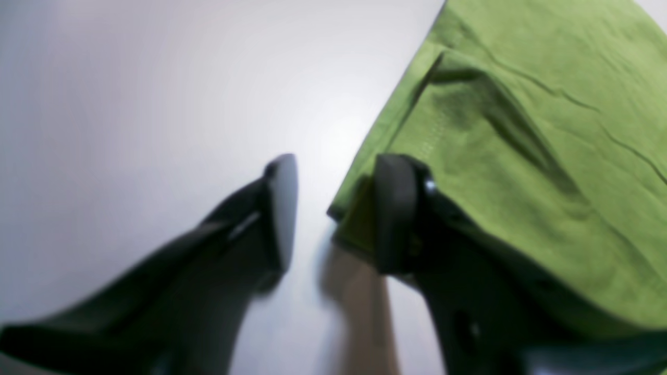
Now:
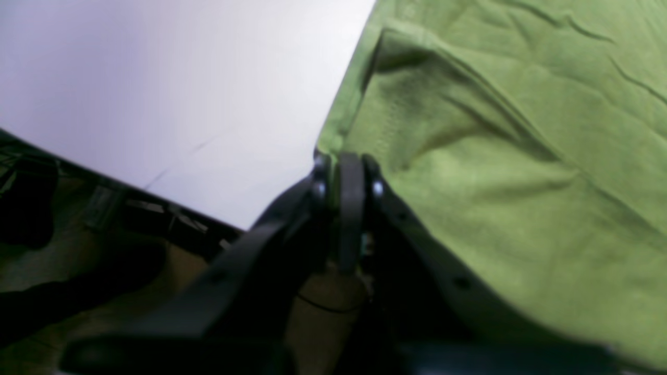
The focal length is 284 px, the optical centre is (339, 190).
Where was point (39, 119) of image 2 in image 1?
out of view
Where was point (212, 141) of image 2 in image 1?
out of view
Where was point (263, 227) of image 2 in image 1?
on the gripper
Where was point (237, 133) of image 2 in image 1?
out of view
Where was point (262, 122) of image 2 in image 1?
out of view
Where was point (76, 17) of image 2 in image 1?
out of view
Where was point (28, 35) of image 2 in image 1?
out of view
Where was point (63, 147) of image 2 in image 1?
out of view
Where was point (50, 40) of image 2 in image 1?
out of view
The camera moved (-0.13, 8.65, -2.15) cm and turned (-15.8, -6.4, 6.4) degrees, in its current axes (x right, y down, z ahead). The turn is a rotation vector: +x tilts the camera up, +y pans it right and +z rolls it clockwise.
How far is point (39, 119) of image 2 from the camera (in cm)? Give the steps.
Same point in image 1: out of view, so can't triangulate
Estimated depth ≈ 12.7 cm
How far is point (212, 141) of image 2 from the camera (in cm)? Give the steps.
Same point in image 1: out of view, so can't triangulate
Estimated depth ≈ 13.1 cm
